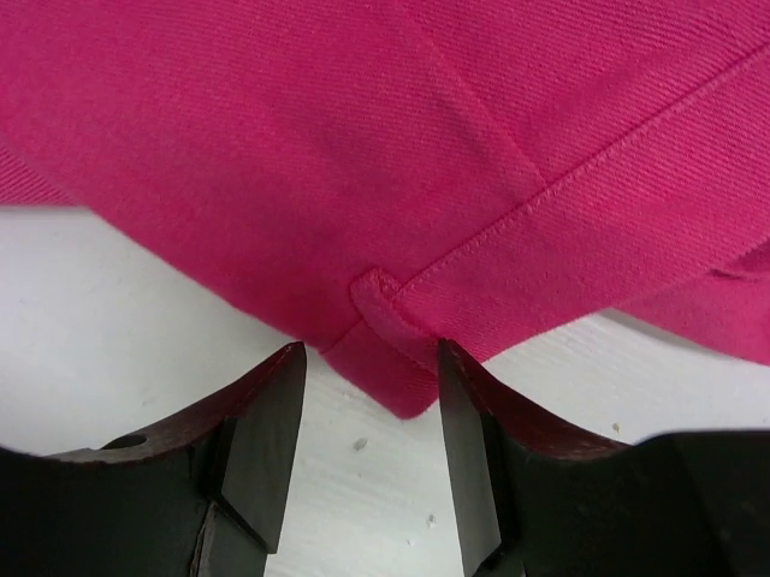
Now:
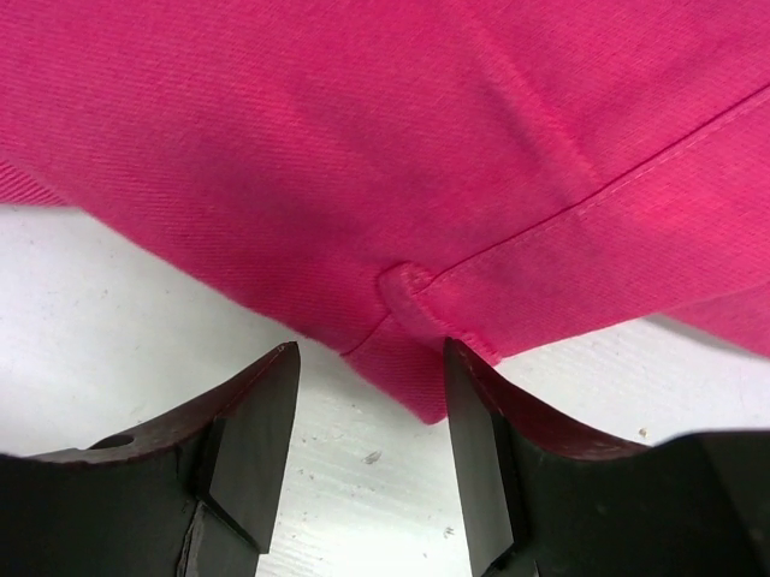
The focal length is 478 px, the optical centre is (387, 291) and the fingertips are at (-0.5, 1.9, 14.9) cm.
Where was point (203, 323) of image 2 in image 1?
[194, 319]
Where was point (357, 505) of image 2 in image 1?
[345, 490]
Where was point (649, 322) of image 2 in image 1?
[607, 318]
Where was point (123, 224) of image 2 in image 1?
[122, 221]
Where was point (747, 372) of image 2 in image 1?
[708, 367]
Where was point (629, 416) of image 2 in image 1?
[604, 411]
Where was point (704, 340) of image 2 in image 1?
[659, 335]
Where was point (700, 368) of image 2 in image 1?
[668, 365]
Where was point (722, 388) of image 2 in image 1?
[687, 384]
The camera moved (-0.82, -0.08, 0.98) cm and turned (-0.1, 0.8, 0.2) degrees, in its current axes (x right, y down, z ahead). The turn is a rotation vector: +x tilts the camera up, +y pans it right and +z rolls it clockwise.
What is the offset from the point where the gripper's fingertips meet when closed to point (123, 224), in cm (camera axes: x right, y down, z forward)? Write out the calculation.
Same point in image 1: (122, 221)
Lens distortion: small
Corrected for the turn = (122, 221) rotated by (0.1, -0.8, -0.2) degrees = (113, 221)
Shift in x = 113 − 123 = -10 px
Pixels from centre = 113 − 387 = -274 px
Depth = (focal length × move right − pixels from centre × move ahead) / shift = (478 × (-0.82) − (-274) × 0.98) / (-10) = (-391.96 − (-268.52)) / (-10) = -123.44 / (-10) = 12.3 cm
Right of the camera = (x − centre x) × depth / focal length = (123 − 387) × 12.3 / 478 = -6.8 cm
Down from the camera = (y − centre y) × depth / focal length = (224 − 291) × 12.3 / 478 = -1.7 cm
From the fingertips = (right, down, depth) − fingertips = (-6.8, -1.7, 12.3) − (-0.5, 1.9, 14.9) = (-6.3, -3.6, -2.6) cm
Between the fingers? no
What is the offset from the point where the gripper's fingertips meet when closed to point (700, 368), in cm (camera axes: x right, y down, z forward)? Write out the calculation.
Same point in image 1: (668, 365)
Lens distortion: small
Corrected for the turn = (668, 365) rotated by (0.1, -0.8, -0.2) degrees = (659, 363)
Shift in x = 659 − 700 = -41 px
Pixels from centre = 659 − 387 = 272 px
Depth = (focal length × move right − pixels from centre × move ahead) / shift = (478 × (-0.82) − 272 × 0.98) / (-41) = (-391.96 − 266.56) / (-41) = -658.52 / (-41) = 16.1 cm
Right of the camera ≈ 10.7 cm
Down from the camera ≈ 2.6 cm
From the fingertips = (right, down, depth) − fingertips = (10.7, 2.6, 16.1) − (-0.5, 1.9, 14.9) = (11.2, 0.7, 1.2) cm
Between the fingers? no
